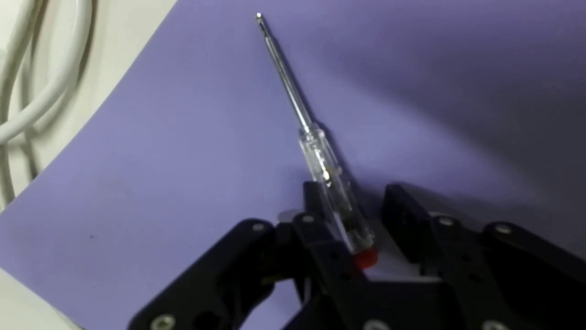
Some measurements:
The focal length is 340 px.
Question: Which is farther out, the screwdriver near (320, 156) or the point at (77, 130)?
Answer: The point at (77, 130) lies farther out.

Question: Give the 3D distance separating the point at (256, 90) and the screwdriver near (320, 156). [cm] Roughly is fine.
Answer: Best guess: 5 centimetres.

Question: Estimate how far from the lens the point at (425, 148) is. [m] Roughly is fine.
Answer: Around 0.17 metres.

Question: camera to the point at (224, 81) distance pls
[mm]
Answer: 182 millimetres.

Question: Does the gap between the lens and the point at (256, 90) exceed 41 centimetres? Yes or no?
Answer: no

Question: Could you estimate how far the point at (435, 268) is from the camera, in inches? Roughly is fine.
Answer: It's about 4 inches away.

